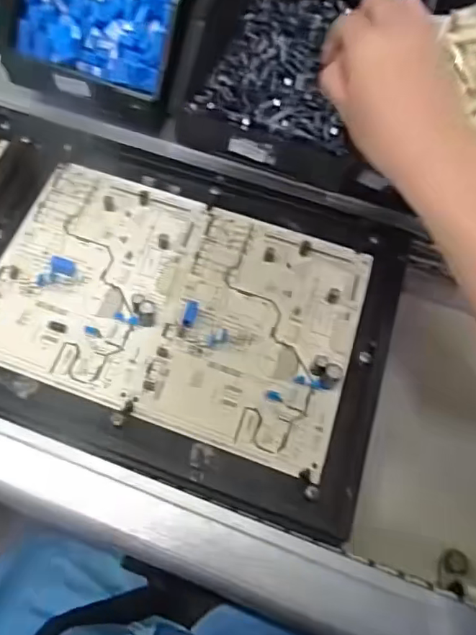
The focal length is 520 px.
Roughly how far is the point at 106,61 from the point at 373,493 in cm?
44.6

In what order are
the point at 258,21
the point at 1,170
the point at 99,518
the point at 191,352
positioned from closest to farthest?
the point at 99,518 → the point at 191,352 → the point at 1,170 → the point at 258,21

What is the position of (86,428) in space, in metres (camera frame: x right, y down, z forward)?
(-0.108, 0.079, 0.359)

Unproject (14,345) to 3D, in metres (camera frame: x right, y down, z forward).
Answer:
(-0.171, 0.021, 0.382)

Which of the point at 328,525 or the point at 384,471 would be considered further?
the point at 384,471

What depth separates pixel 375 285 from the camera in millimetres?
446

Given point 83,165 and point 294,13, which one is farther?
point 294,13

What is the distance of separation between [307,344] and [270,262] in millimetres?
78

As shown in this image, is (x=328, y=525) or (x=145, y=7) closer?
(x=328, y=525)

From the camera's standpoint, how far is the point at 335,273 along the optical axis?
0.446 metres

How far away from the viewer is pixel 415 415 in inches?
18.88

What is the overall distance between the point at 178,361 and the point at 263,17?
0.344 m

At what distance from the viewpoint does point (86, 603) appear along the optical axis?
0.424 meters

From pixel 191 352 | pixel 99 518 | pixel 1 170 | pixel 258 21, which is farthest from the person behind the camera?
pixel 258 21

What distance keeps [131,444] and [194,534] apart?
2.88 inches

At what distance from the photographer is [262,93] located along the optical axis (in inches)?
18.81

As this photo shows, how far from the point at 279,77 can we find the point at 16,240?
0.279 metres

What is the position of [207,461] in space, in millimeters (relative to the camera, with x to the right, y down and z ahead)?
(-22, 101, 365)

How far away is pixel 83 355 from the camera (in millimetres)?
386

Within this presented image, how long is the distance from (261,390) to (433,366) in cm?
16.3

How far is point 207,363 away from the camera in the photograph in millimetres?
397

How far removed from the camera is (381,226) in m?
0.455

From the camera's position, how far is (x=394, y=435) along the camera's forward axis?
490mm
